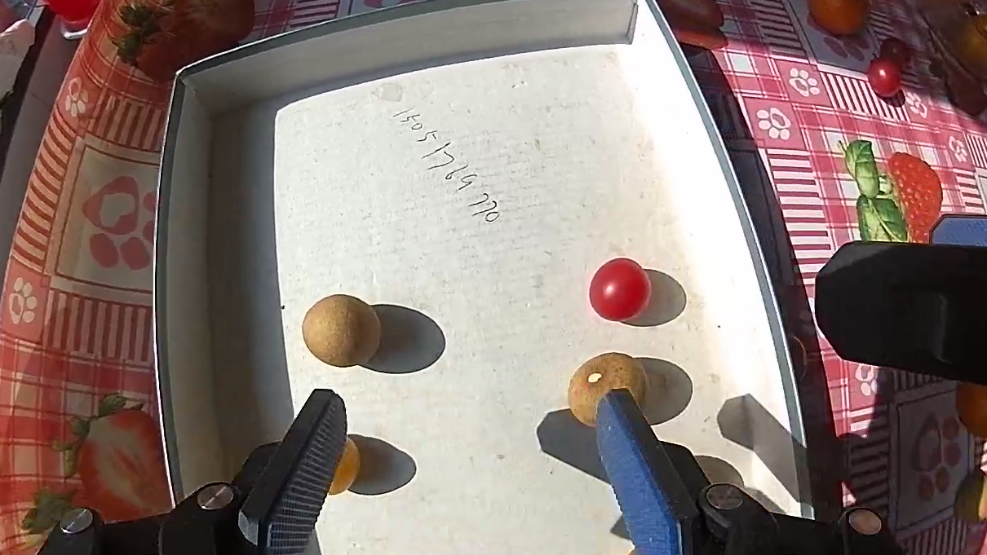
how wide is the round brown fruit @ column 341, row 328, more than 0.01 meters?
yes
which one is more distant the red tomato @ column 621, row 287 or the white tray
white tray
